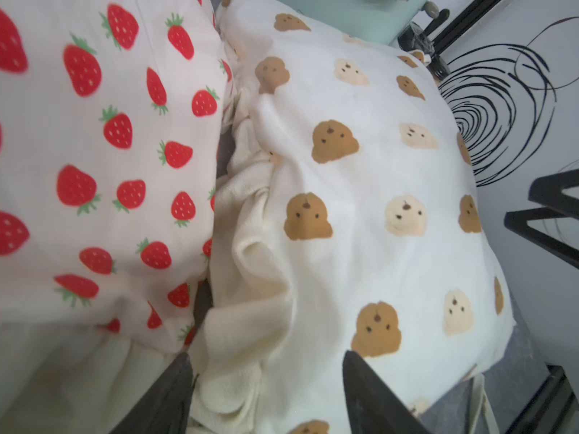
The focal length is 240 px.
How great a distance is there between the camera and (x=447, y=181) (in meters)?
0.22

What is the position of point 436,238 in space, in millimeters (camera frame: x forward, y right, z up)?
(194, 109, -15)

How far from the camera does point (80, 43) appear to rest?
0.09 metres

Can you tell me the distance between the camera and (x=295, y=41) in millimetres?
216

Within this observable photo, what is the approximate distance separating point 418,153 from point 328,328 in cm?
15.0

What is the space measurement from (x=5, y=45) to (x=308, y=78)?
0.581 feet

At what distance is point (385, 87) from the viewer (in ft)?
0.76

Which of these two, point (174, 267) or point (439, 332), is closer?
point (174, 267)

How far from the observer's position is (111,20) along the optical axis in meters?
0.10

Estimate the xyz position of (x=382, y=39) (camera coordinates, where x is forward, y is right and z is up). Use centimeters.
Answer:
(35.3, 12.7, 23.0)

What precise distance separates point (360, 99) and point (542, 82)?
580mm

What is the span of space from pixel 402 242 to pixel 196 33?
0.635 ft

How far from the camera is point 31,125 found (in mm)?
80

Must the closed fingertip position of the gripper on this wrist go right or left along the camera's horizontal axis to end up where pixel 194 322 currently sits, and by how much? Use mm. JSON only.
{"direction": "left", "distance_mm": 57}

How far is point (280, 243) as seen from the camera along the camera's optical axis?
0.16 meters

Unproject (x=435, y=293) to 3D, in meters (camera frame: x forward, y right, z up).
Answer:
(0.184, 0.103, -0.052)

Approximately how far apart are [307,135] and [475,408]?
1.254 feet

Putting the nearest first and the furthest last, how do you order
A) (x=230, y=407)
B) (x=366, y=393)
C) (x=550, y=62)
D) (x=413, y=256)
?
(x=366, y=393), (x=230, y=407), (x=413, y=256), (x=550, y=62)

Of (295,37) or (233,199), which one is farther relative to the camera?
(295,37)

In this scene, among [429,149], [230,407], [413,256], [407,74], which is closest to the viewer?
[230,407]

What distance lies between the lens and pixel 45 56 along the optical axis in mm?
80

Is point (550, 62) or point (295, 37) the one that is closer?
point (295, 37)

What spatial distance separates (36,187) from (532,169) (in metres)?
0.76

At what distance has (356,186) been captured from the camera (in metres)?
0.18

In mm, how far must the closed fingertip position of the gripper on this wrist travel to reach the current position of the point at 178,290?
84

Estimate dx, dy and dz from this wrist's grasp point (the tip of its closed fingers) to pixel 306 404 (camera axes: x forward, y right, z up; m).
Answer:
(0.055, 0.019, -0.056)

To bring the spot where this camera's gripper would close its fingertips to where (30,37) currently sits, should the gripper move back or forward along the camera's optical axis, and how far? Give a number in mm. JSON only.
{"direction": "back", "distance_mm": 20}
